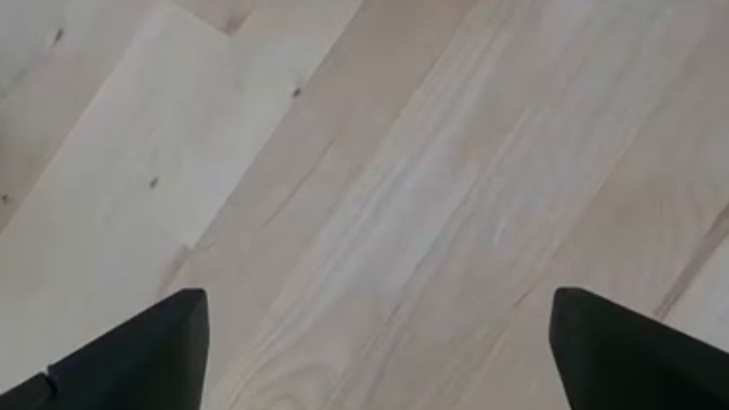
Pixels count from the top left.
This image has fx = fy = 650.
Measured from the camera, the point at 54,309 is 12 in away.
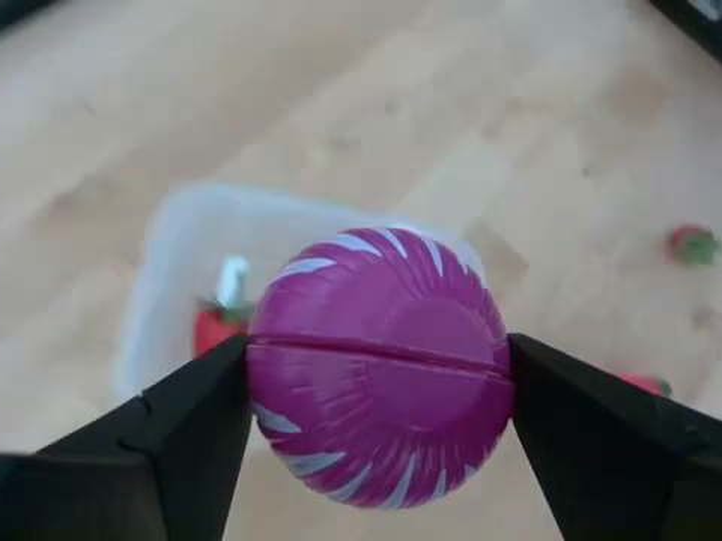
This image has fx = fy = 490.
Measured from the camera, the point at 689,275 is 14 in away.
